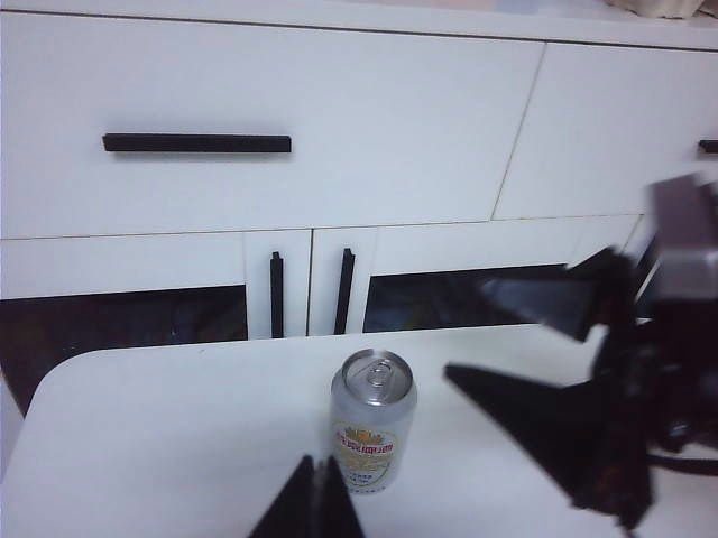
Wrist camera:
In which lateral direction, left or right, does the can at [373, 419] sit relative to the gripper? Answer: Right.
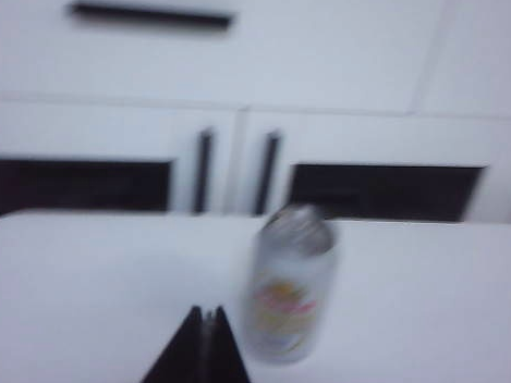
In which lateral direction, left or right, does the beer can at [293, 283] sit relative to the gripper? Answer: Right.
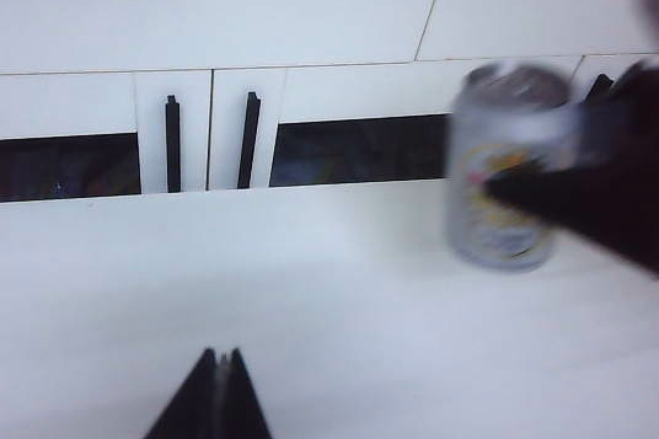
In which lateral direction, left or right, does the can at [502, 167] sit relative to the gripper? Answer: Right.
